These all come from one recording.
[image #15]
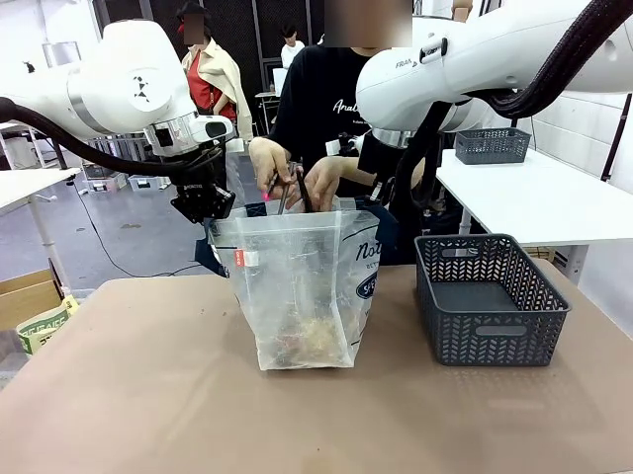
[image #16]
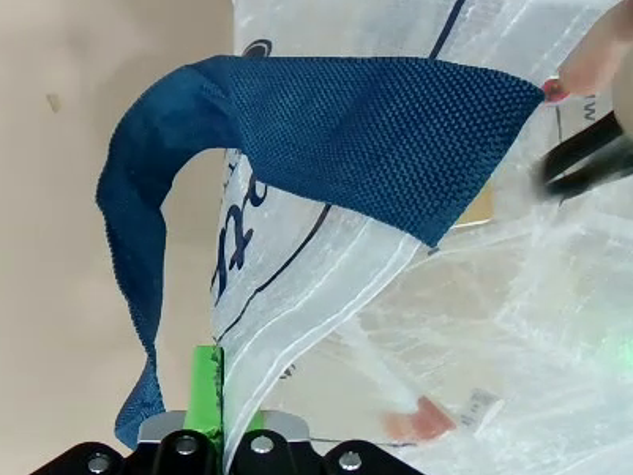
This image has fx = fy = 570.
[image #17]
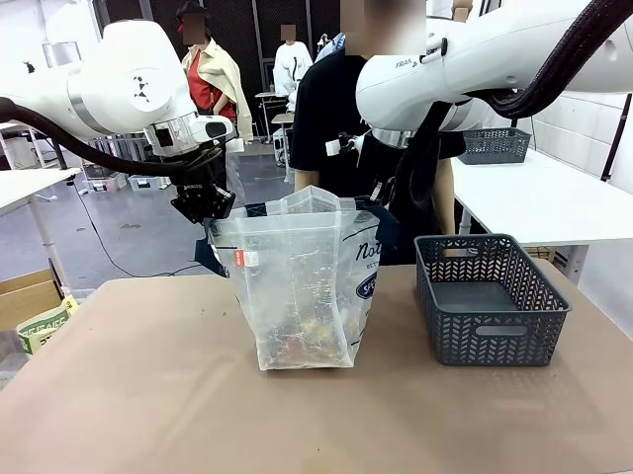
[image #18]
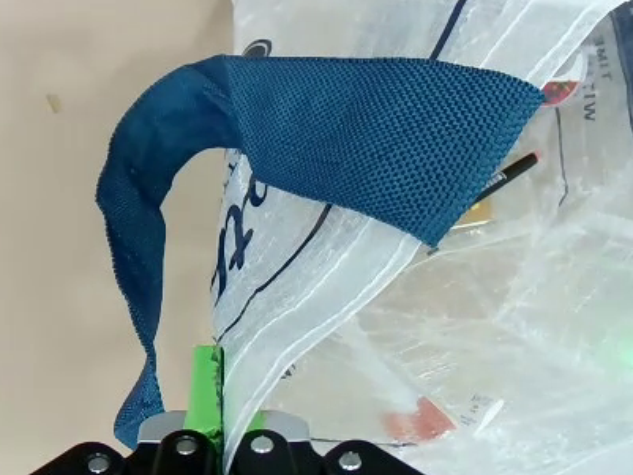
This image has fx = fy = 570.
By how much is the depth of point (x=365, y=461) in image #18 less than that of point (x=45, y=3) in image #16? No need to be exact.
8 in.
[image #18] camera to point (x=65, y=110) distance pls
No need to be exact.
13 in.
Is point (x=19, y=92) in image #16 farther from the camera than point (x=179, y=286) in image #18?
No.
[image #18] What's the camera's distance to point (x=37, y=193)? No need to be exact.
14 in.
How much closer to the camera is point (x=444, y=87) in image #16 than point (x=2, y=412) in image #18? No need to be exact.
11 in.
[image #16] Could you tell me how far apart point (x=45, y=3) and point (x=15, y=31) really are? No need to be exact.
1 in.
